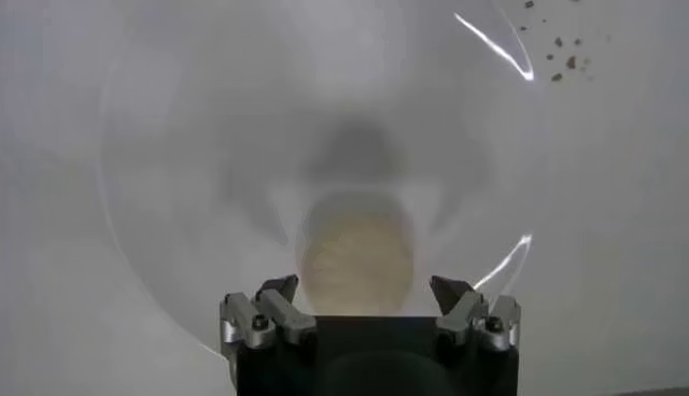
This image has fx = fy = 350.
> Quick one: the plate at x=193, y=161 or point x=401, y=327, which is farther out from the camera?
the plate at x=193, y=161
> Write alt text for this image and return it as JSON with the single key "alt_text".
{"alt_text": "Overhead view of a two-jawed robot gripper above a round, pale tan object on a shiny whitish disc, with brown crumbs nearby."}
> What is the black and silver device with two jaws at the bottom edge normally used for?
It is normally used for gripping and picking up objects.
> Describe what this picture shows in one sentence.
A black and silver robot gripper is held above a round, pale tan object on a large, glossy white circular surface, with small brown crumbs scattered at the upper right.
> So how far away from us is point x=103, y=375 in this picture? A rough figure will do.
~249 mm
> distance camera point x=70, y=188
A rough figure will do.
~244 mm
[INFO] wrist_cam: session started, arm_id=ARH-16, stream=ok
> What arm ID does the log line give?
The log line gives the arm ID as ARH-16.
